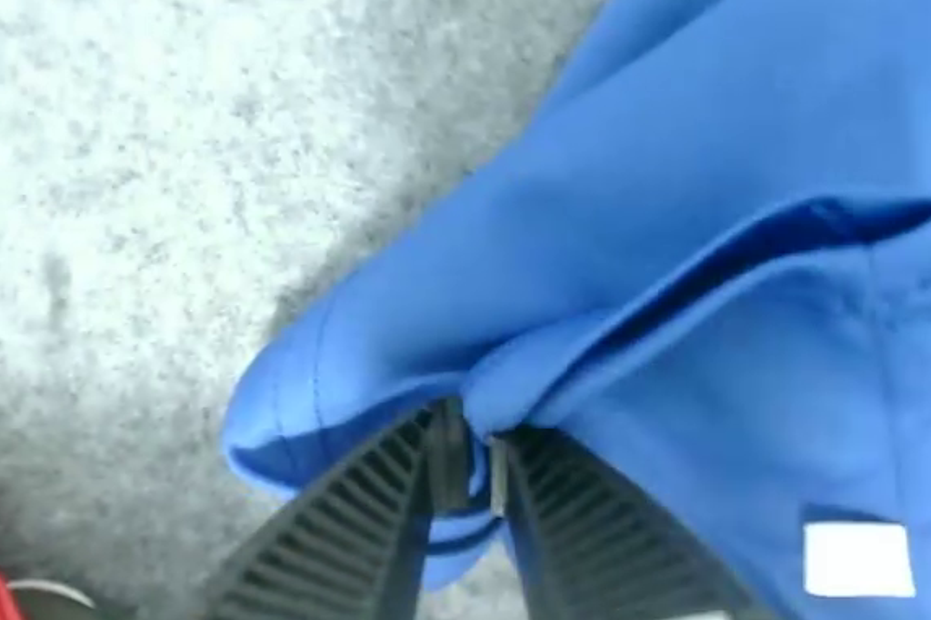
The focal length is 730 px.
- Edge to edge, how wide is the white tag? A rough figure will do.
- 0.02 m
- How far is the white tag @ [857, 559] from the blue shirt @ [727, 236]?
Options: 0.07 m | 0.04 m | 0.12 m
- 0.07 m
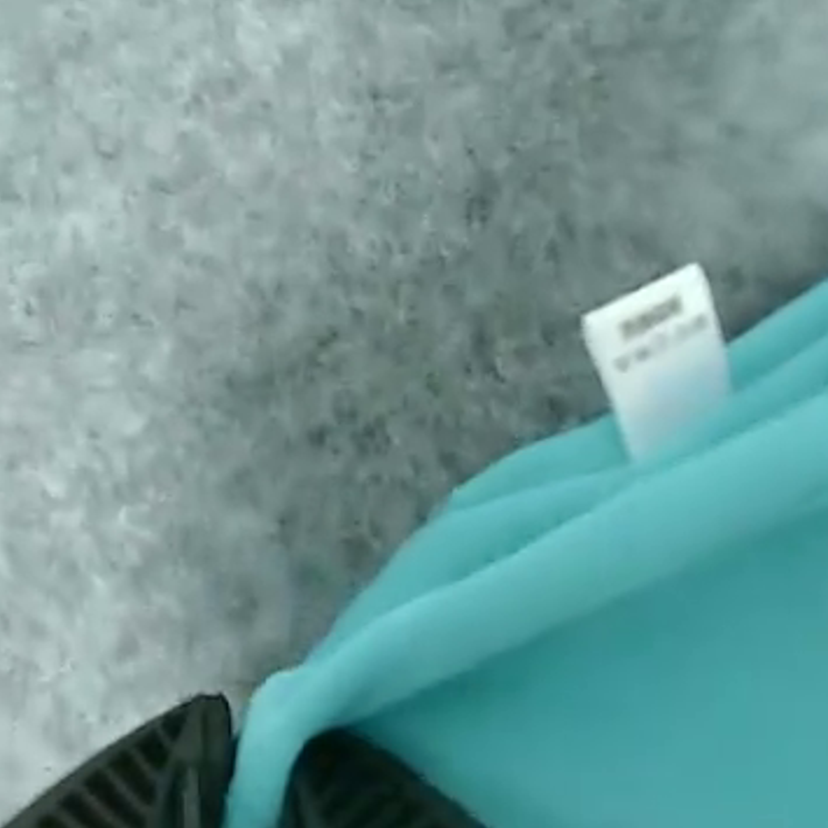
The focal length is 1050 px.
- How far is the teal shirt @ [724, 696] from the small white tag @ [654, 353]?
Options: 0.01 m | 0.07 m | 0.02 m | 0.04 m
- 0.04 m
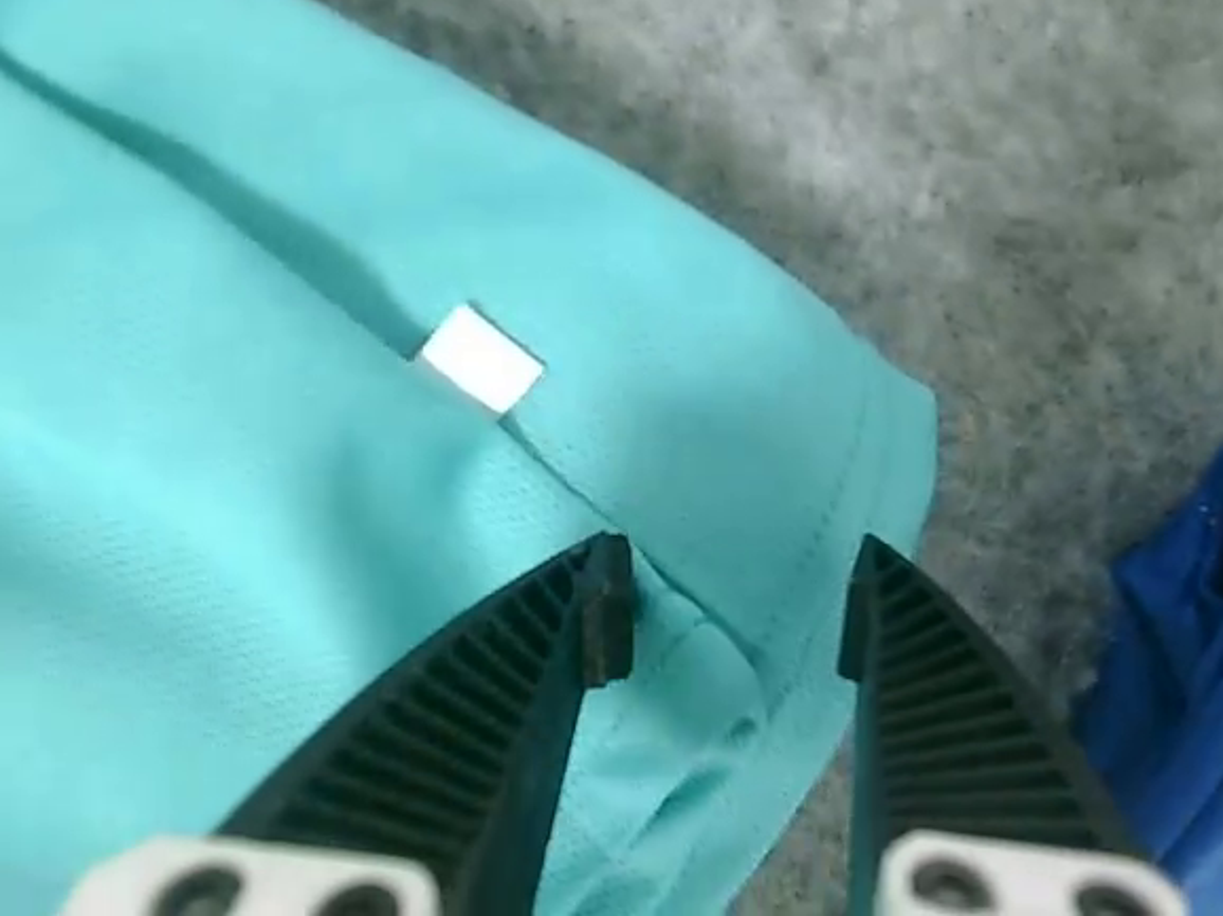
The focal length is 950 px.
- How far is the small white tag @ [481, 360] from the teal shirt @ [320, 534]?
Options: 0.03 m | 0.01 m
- 0.03 m
